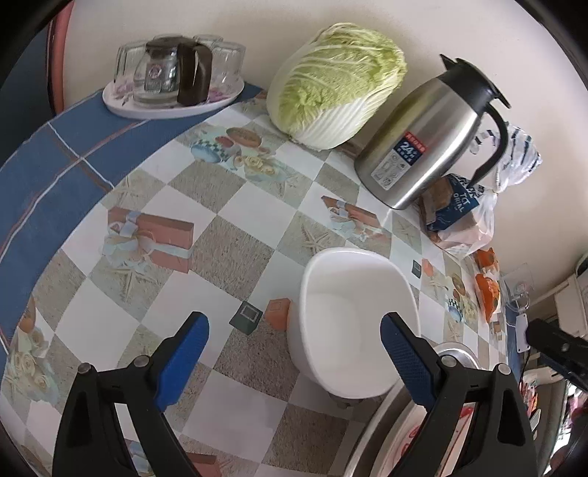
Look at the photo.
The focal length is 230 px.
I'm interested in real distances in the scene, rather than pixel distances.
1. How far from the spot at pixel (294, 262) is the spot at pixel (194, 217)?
Just about 10.7 cm.
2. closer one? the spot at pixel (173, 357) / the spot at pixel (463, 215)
The nearer one is the spot at pixel (173, 357).
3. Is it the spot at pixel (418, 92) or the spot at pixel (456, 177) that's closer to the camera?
Closer: the spot at pixel (418, 92)
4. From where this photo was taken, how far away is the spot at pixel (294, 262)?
It's roughly 22.0 cm from the lens.
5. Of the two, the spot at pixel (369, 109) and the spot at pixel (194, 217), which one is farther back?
Farther: the spot at pixel (369, 109)
